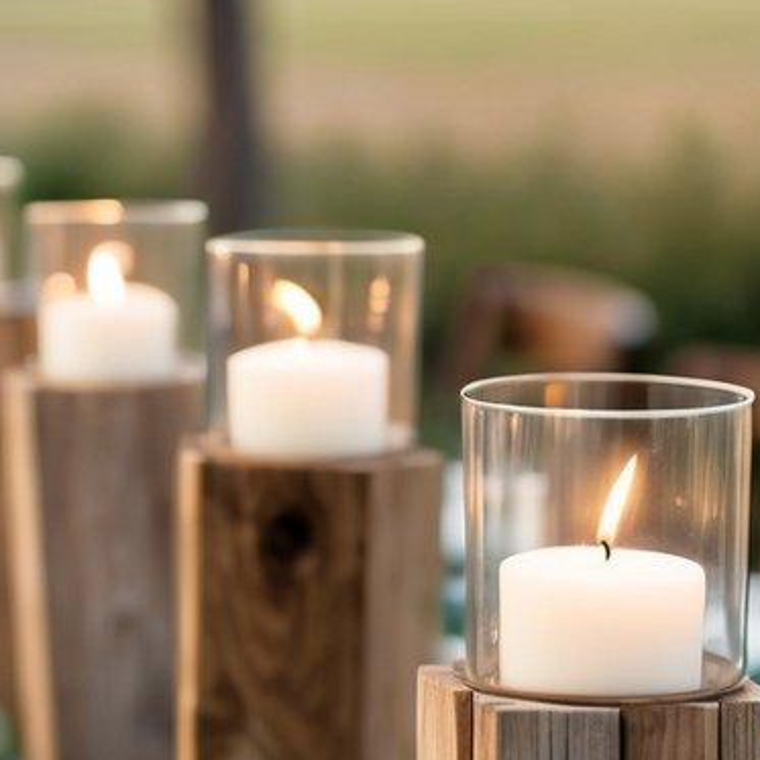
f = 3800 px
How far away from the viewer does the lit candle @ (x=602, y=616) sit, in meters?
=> 1.242 m
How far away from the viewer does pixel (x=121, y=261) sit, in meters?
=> 1.849 m
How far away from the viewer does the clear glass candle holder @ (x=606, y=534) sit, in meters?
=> 1.264 m
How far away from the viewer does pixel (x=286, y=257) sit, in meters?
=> 1.579 m
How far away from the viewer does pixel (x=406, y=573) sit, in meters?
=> 1.568 m
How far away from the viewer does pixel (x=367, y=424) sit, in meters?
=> 1.585 m
